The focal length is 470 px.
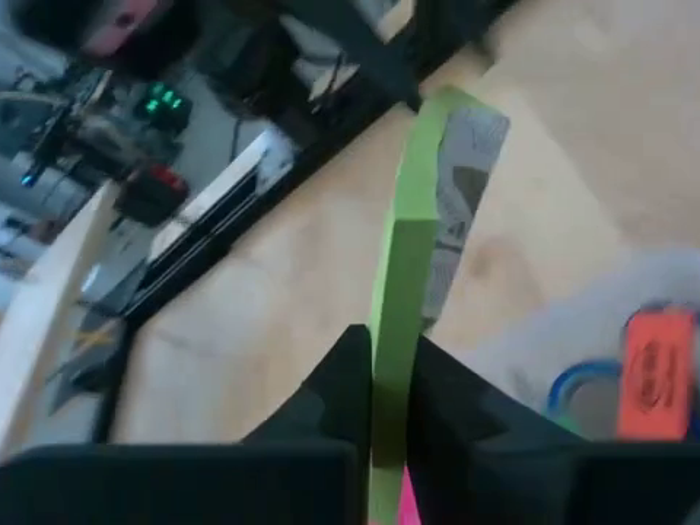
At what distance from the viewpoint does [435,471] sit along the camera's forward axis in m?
0.07

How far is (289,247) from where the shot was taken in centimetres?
45.2

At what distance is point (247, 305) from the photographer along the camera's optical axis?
0.45 m

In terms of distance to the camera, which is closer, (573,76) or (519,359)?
(519,359)

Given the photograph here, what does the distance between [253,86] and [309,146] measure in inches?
3.18

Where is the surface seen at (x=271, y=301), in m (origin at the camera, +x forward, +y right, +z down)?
(0.425, -0.071, 0.035)

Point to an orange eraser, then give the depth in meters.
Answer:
(654,371), 0.169 meters

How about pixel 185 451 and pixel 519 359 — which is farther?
pixel 519 359

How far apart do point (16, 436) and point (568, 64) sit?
1.379ft

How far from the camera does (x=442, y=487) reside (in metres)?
0.07

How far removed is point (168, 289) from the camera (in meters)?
0.58

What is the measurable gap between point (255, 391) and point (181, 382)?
0.14 metres

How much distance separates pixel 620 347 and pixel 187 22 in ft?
0.69

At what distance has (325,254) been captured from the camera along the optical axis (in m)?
0.40

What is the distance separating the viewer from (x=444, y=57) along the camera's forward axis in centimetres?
41.2

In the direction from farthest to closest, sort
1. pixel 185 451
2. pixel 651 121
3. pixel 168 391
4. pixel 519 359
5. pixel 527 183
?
pixel 168 391 > pixel 527 183 > pixel 651 121 > pixel 519 359 > pixel 185 451

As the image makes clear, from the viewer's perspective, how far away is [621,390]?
6.87 inches

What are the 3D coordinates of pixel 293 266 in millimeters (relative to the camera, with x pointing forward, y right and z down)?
(428, -51, 3)
